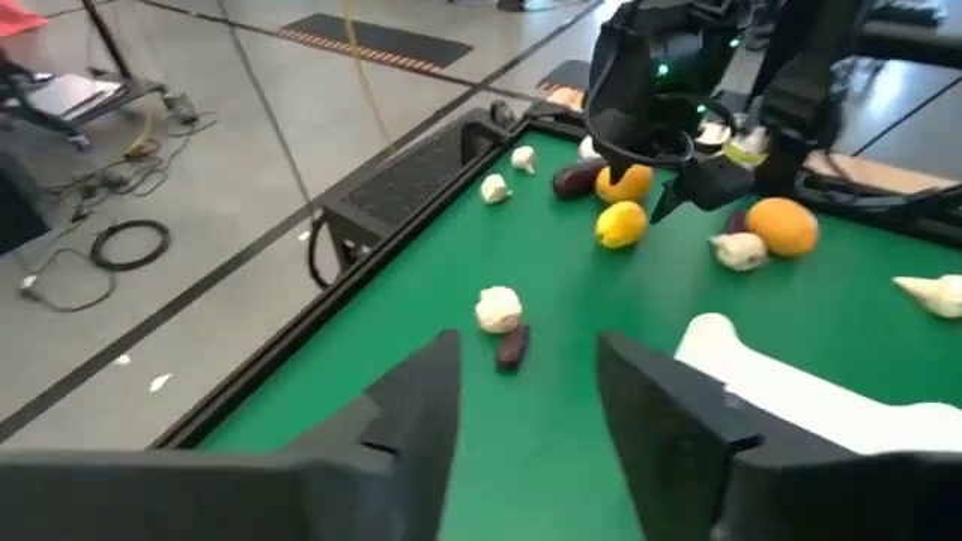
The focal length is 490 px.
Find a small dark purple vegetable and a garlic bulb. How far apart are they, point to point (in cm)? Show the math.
Small dark purple vegetable: pixel (513, 346), depth ~ 45.8 cm
Garlic bulb: pixel (740, 250), depth ~ 53.2 cm
Difference across the image ~ 27.0 cm
Depth difference = 53.2 - 45.8 = 7.4 cm
Total distance = sqrt(difference across the image**2 + depth difference**2) = sqrt(27.0**2 + 7.4**2) = 28.0 cm
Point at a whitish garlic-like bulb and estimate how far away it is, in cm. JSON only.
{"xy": [937, 293], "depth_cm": 49.4}
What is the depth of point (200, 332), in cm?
159.0
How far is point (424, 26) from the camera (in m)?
3.865
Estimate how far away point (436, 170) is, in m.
1.203
